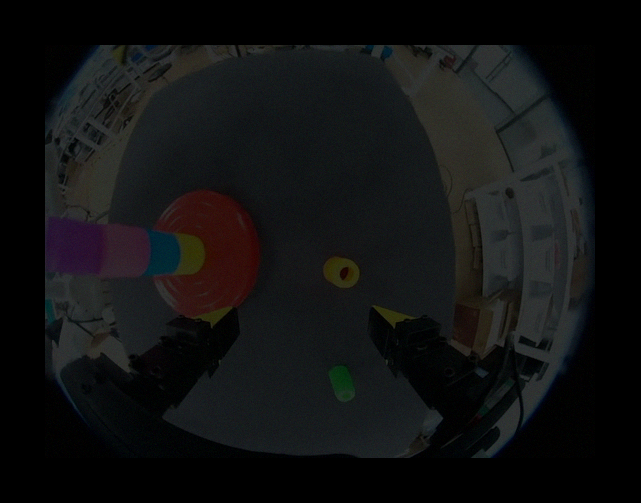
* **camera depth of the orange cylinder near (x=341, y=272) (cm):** 17.7
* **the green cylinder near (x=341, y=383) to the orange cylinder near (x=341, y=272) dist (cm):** 14.3
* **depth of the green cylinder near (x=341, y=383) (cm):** 17.4
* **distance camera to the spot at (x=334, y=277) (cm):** 16.9
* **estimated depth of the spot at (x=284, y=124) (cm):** 22.5
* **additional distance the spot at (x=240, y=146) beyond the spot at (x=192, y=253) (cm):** 5.7
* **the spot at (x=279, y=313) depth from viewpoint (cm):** 21.2
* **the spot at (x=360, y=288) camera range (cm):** 21.5
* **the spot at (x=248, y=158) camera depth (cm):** 22.2
